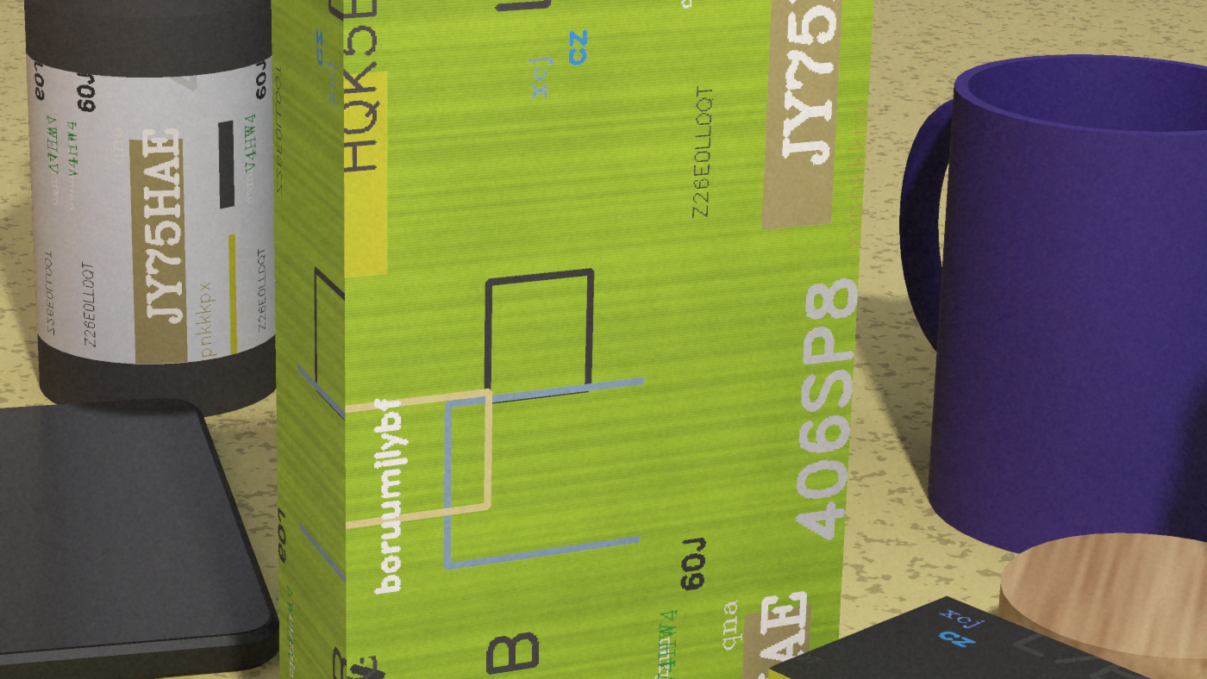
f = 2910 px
- So how far away from us is the mug located at (1065, 297) in this picture? Measure in cm. Answer in JSON.
- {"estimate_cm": 63.0}
- dist the spot at pixel (176, 501) to the mug located at (1065, 297)? Measure in cm. Answer in JSON.
- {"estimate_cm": 20.1}
- Estimate depth: the spot at pixel (972, 130). Measure in cm. Answer in JSON.
- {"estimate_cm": 63.8}
- Distance from the spot at pixel (20, 94) to the spot at pixel (972, 130)? Measure in cm. Answer in JSON.
- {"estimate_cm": 48.3}
- Work out how far the spot at pixel (638, 553) is from the spot at pixel (1025, 150). Measure in cm. Answer in JSON.
- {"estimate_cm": 17.0}
- Which sits in front relative to the camera, the spot at pixel (638, 553) or the spot at pixel (1025, 150)? Answer in JSON.
- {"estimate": "spot at pixel (638, 553)"}
- Determine whether the spot at pixel (49, 118) is positioned at a distance of less than 50 centimeters from the camera. Answer in JSON.
- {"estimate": false}
